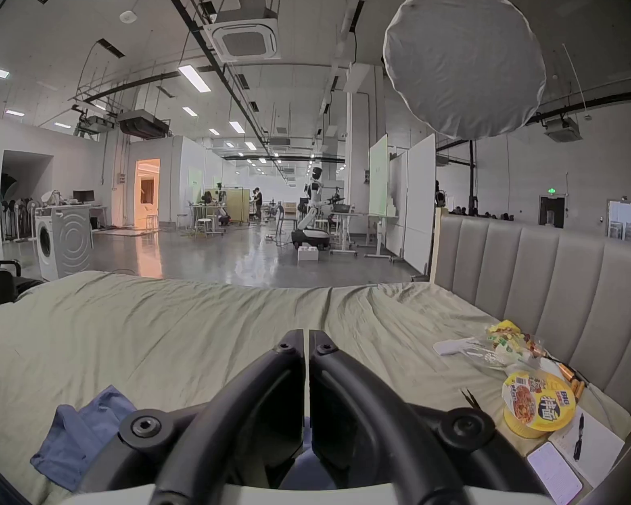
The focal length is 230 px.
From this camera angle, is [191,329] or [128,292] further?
[128,292]

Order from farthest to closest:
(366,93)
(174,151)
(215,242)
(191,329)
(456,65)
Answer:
(174,151)
(366,93)
(215,242)
(456,65)
(191,329)

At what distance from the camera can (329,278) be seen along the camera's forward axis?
2781 mm

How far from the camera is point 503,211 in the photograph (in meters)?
6.452

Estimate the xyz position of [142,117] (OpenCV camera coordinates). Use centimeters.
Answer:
(-485.4, -367.9, 439.8)

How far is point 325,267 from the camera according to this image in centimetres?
326.9

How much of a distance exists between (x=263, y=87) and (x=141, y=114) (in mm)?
3896

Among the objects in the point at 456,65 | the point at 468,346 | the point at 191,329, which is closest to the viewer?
the point at 468,346

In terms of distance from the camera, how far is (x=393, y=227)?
3.920 meters

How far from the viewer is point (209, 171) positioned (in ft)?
22.688

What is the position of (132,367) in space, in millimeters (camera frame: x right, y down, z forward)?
(-412, 275, 372)

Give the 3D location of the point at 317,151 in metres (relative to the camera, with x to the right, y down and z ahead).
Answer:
(0.092, -3.448, 7.343)

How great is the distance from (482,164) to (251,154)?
8.755 m

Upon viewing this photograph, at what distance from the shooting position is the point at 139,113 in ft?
14.003

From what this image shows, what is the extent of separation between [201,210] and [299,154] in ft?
12.615

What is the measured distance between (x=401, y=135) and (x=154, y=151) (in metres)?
8.400

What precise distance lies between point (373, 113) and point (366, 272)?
15.859 ft

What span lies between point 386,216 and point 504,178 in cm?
634.8

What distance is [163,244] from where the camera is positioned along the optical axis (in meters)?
4.256

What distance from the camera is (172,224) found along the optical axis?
20.247ft

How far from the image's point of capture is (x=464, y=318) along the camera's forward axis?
2.221ft

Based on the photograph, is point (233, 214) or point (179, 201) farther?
point (233, 214)

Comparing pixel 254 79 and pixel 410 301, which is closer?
pixel 410 301
